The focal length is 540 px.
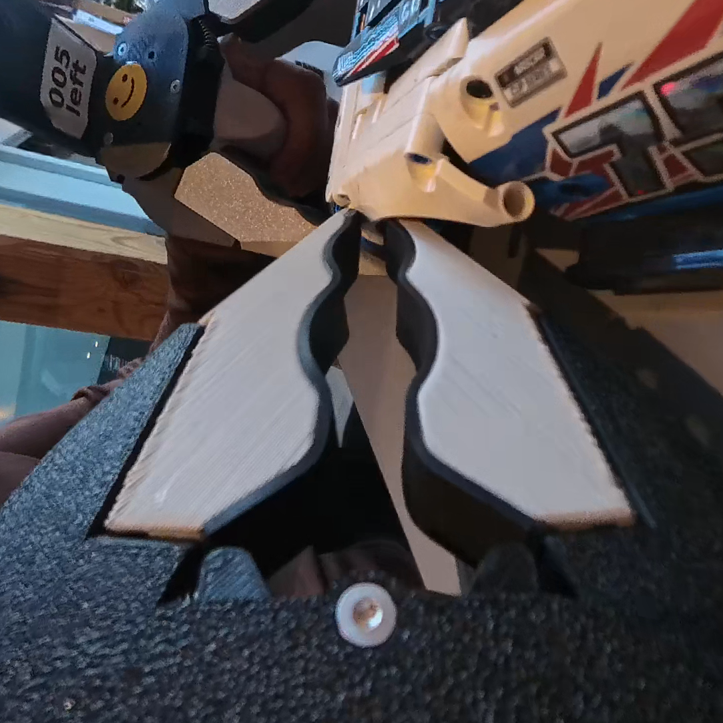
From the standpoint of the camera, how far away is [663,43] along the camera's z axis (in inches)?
2.60

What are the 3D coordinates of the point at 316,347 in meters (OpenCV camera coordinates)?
(-0.008, -0.004, 0.097)

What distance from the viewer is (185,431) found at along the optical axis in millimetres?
78

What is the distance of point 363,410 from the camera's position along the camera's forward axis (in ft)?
0.746

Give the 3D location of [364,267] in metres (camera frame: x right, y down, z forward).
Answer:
(0.001, -0.029, 0.154)

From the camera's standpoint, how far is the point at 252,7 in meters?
0.189

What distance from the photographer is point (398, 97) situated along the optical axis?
0.383ft

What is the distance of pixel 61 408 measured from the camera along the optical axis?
45.1cm

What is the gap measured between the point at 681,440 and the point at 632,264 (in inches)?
1.79

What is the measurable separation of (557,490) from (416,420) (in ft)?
0.067

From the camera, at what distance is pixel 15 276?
1.007m

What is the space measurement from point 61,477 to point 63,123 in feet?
0.649

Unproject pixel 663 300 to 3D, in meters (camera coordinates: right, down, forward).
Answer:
(0.059, -0.013, 0.103)

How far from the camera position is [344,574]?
0.264 metres

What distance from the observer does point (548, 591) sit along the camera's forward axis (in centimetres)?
6.5
